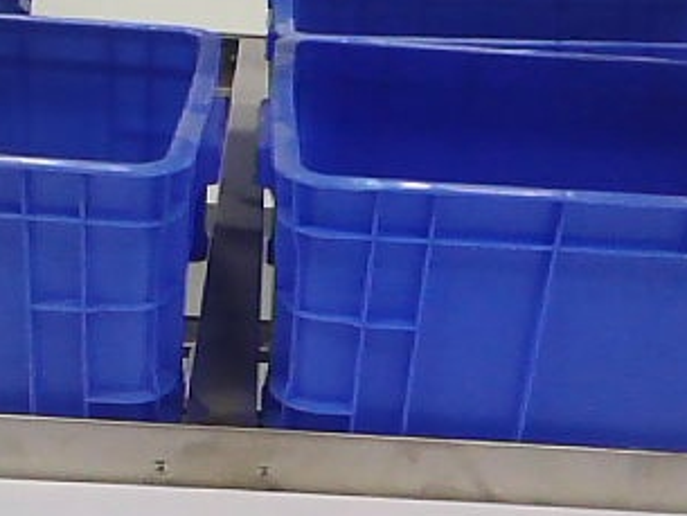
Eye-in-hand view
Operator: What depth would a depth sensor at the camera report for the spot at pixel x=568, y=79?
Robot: 0.783 metres
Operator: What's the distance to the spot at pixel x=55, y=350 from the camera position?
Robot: 0.562 metres
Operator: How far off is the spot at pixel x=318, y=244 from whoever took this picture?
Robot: 0.536 metres
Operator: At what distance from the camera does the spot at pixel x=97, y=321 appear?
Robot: 0.555 metres
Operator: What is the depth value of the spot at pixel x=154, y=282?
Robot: 0.549 metres
